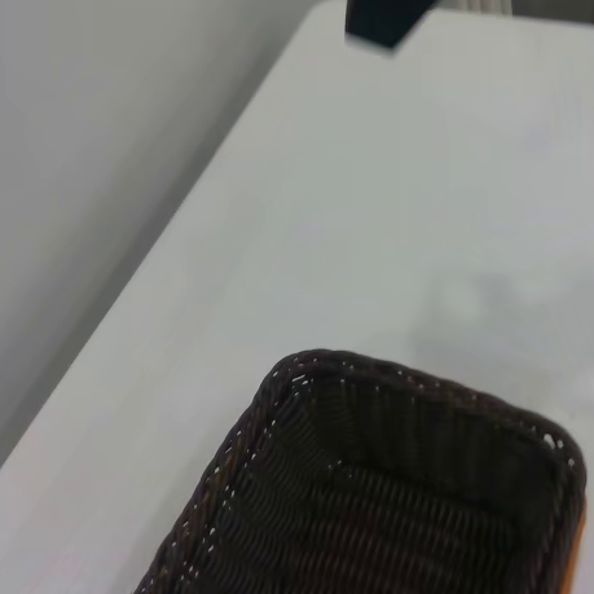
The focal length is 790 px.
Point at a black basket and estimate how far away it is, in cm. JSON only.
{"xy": [394, 491], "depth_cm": 57.4}
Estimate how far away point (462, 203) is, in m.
0.760
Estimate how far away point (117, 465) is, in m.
0.643
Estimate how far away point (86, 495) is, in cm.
63.1
